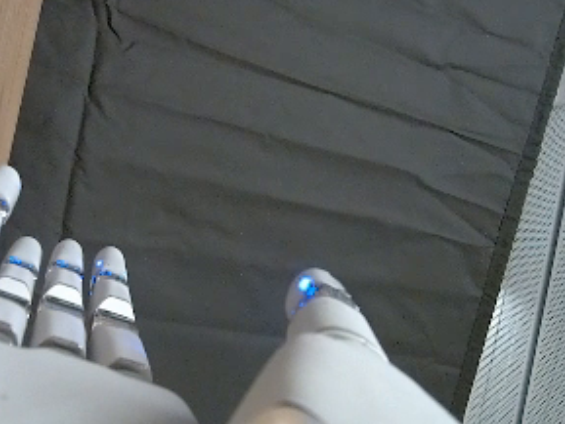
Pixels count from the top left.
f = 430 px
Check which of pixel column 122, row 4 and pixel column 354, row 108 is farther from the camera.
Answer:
Looks like pixel column 354, row 108.
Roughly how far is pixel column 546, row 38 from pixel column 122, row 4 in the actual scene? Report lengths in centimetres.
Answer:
Roughly 71.4 cm in a straight line.
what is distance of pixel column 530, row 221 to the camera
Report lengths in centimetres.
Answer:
It's roughly 176.0 cm from the lens.
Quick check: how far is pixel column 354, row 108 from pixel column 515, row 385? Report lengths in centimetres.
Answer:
That's roughly 125.0 cm.
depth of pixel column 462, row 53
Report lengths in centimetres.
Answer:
About 86.1 cm from the camera.
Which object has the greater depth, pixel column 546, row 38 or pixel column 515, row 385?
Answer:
Pixel column 515, row 385 is farther.
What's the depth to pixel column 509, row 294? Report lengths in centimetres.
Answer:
The camera is 174.8 cm from pixel column 509, row 294.
